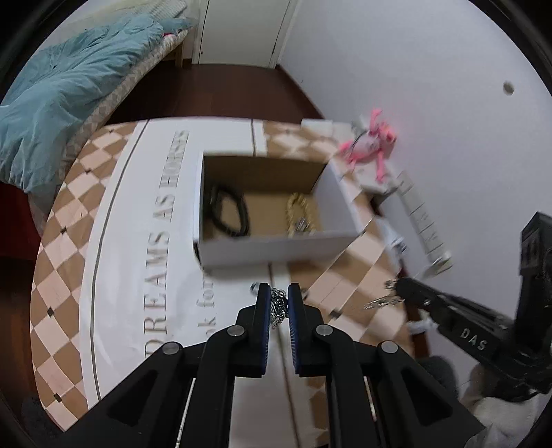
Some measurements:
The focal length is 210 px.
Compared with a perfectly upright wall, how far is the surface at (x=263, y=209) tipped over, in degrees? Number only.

89

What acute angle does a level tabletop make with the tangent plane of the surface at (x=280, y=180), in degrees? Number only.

86

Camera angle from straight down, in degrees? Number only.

35

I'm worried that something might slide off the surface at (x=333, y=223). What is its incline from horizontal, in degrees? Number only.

87

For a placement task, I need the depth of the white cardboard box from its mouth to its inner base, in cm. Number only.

6.9

